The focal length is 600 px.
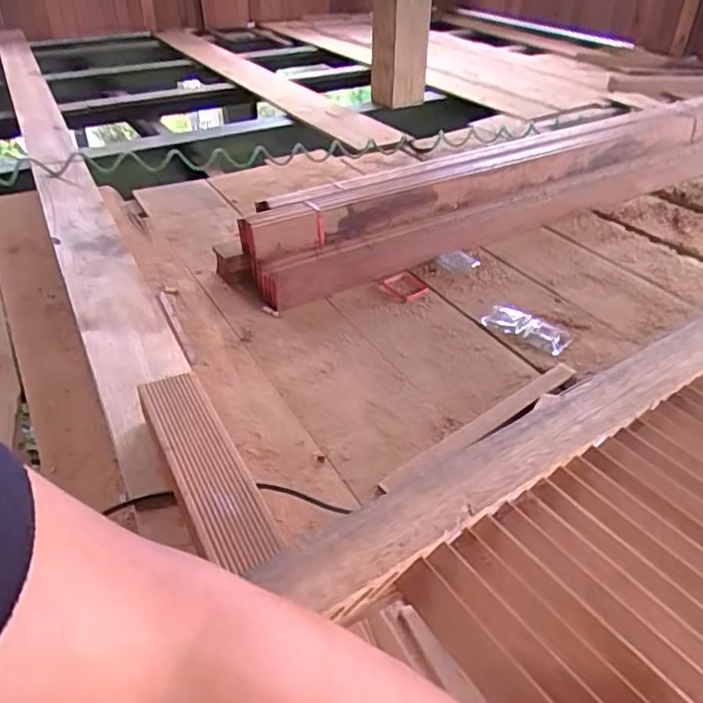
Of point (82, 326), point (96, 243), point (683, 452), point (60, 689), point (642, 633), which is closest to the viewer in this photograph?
point (60, 689)

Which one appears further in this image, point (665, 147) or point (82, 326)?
point (665, 147)

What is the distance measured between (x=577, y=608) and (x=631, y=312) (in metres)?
0.751

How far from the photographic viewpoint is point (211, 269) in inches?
46.08

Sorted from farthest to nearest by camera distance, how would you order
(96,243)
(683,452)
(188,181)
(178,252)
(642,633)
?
(188,181), (178,252), (96,243), (683,452), (642,633)

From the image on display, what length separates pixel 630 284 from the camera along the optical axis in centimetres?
116.2

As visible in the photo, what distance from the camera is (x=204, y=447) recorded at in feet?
2.047

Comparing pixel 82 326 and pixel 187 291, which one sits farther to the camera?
pixel 187 291

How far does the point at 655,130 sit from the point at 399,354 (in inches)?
43.69

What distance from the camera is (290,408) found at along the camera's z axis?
0.882 metres

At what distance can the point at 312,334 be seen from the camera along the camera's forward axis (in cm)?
101.8

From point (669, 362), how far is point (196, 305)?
767 millimetres

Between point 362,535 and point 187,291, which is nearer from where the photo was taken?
point 362,535

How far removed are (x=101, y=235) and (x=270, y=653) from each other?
1056 millimetres

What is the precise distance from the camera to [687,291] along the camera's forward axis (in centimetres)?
115.4

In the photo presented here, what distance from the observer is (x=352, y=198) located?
1.145 m

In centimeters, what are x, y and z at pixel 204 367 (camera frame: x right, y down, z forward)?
(-23.1, 2.6, 94.1)

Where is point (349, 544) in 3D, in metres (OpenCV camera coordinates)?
(-0.002, 0.153, 0.477)

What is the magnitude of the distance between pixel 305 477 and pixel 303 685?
53.5 centimetres

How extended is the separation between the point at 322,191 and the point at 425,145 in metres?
0.715

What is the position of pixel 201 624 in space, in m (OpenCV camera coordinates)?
(-0.057, 0.104, 0.228)

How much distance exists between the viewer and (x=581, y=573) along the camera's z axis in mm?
485

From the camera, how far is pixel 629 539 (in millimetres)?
515
